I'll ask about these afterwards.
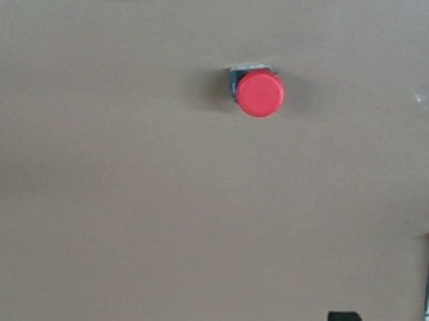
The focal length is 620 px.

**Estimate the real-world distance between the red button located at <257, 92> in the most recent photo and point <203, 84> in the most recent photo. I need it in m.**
0.081

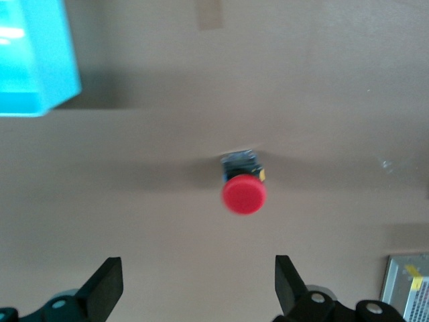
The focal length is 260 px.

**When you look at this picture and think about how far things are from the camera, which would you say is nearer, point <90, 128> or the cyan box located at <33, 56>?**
cyan box located at <33, 56>

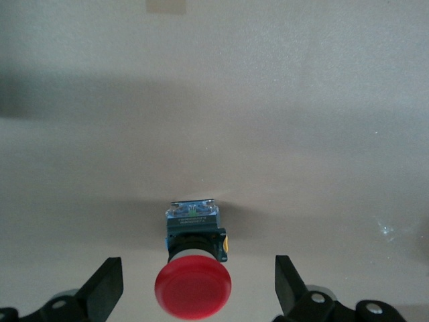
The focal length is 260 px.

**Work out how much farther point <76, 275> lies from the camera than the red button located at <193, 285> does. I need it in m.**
0.074

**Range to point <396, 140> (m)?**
0.196

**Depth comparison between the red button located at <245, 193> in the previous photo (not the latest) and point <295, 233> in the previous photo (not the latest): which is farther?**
point <295, 233> in the previous photo (not the latest)

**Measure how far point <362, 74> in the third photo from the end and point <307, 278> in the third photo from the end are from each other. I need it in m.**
0.211

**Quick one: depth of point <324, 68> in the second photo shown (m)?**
0.251

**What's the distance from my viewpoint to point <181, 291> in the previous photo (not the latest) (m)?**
0.382

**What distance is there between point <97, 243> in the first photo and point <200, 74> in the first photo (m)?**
0.193

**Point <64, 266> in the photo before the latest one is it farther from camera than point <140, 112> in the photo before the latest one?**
Yes

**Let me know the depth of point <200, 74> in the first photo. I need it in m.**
0.574

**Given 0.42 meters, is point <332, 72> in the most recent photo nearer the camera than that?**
Yes

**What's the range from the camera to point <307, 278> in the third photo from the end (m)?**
0.642

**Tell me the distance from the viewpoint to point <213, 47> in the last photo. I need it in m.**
0.164

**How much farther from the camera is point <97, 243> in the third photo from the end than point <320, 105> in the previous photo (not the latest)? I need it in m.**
0.348

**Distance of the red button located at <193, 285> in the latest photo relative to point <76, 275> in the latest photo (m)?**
0.130

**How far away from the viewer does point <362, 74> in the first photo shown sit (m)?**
0.586

